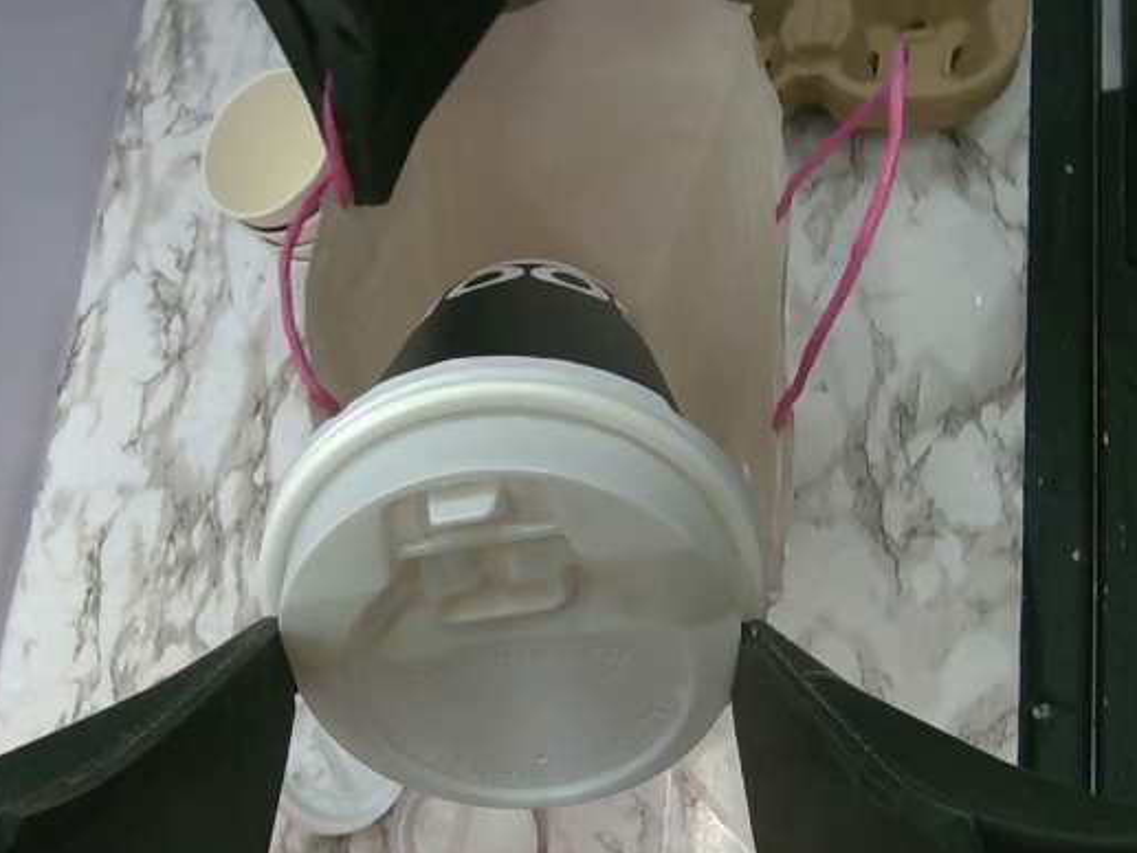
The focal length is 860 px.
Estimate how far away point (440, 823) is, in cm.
52.6
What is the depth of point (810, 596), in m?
0.487
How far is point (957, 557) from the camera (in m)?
0.467
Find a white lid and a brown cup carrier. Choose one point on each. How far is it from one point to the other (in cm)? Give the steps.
White lid: pixel (515, 574), depth ≈ 13.3 cm
Brown cup carrier: pixel (828, 47), depth ≈ 48.1 cm
Offset across the image ≈ 32.4 cm
Depth offset = 48.1 - 13.3 = 34.8 cm
Total distance = sqrt(offset across the image^2 + depth offset^2) = sqrt(32.4^2 + 34.8^2) = 47.5 cm
